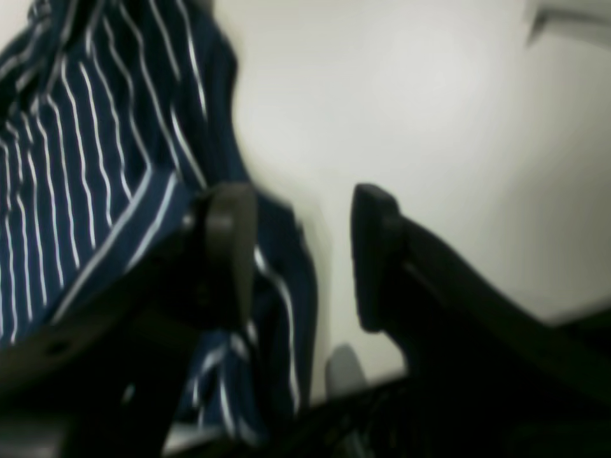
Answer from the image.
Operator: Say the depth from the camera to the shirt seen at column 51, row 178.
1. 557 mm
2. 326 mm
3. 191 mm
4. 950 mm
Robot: 2
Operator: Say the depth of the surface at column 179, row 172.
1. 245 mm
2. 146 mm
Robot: 1
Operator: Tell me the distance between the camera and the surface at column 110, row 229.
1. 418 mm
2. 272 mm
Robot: 2
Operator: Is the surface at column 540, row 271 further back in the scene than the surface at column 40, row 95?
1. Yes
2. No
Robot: 2
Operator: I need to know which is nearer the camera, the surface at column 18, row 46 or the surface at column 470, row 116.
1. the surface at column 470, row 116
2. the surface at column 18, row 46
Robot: 1
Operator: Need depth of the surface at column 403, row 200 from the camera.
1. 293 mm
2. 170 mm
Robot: 2
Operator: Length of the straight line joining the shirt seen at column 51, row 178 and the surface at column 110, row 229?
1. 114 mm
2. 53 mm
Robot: 1
